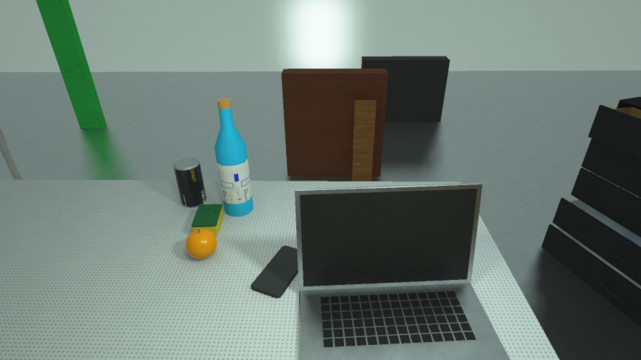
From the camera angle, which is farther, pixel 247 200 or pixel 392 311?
pixel 247 200

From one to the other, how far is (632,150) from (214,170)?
242.6 centimetres

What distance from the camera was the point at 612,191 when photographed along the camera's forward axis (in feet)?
5.754

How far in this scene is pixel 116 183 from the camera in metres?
1.167

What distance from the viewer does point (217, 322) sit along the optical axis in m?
0.727

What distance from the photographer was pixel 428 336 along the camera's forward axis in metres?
0.681

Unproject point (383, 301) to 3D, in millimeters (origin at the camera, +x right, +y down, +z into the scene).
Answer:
(121, 233, 752)

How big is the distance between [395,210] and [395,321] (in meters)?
0.201

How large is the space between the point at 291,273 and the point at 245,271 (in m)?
0.101

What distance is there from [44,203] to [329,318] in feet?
2.881

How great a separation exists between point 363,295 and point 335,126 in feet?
6.337

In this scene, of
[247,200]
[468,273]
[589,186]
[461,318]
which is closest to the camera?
[461,318]

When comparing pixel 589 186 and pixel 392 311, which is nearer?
pixel 392 311

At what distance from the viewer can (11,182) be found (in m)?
1.181

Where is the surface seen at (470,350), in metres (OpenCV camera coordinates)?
(0.252, 0.286, 0.658)

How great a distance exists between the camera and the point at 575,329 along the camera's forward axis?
5.432 feet

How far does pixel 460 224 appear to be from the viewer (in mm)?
747

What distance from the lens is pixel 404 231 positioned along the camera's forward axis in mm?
747

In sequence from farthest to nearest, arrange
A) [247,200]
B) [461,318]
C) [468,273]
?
[247,200] > [468,273] > [461,318]

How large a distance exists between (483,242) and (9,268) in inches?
41.90

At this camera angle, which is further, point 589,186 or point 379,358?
point 589,186

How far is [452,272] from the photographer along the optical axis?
0.780 meters

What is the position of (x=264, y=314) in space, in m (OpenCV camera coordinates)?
(-0.106, 0.255, 0.742)
